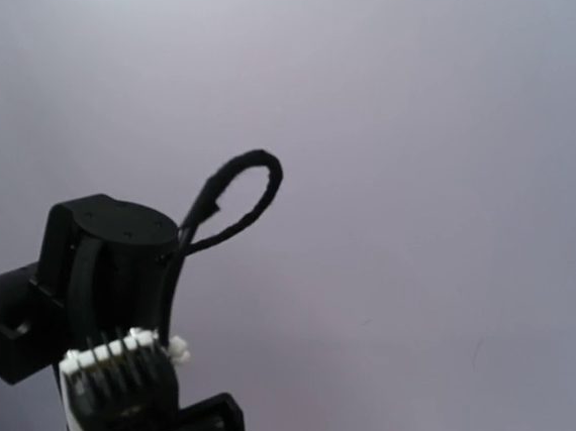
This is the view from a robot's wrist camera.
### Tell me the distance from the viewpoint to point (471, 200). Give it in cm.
around 52.1 centimetres

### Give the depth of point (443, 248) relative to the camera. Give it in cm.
around 53.1 centimetres

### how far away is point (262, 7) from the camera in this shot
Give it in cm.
around 48.3 centimetres

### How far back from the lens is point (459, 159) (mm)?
around 513 millimetres

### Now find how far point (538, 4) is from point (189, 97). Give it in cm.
around 37.2 centimetres

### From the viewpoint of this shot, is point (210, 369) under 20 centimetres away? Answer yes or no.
no

